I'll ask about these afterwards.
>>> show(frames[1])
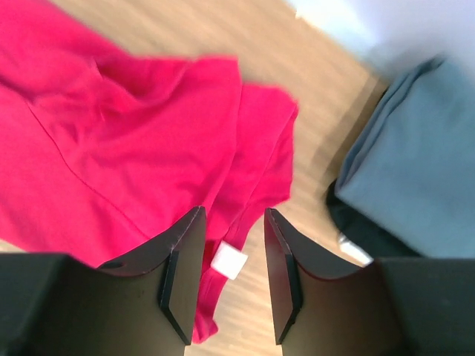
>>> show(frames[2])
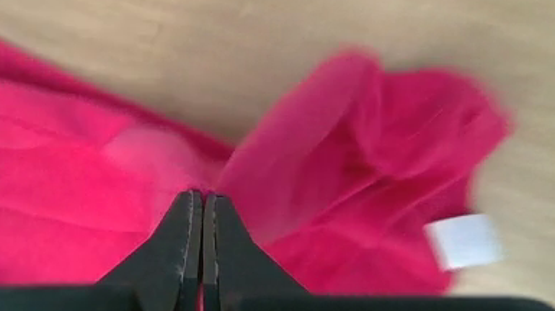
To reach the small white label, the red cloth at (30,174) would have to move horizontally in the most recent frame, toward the right.
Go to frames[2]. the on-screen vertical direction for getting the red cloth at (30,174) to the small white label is down
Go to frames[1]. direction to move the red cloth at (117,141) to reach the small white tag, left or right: right
